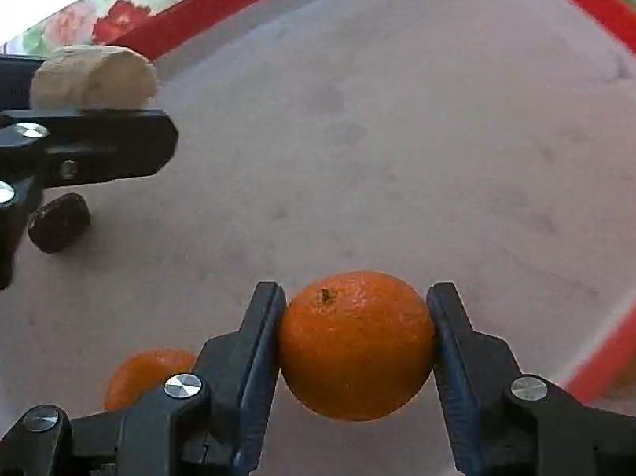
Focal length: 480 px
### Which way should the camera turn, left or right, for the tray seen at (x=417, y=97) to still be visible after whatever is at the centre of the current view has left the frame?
right

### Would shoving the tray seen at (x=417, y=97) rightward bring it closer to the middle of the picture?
no

